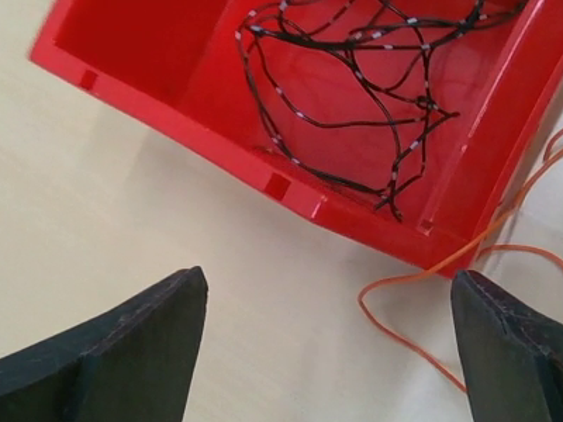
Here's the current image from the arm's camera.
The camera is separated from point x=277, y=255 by 10 in.
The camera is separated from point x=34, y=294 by 12 in.
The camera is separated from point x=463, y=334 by 5 in.
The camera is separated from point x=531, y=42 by 7 in.
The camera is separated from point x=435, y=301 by 9 in.
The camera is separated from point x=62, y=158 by 13 in.
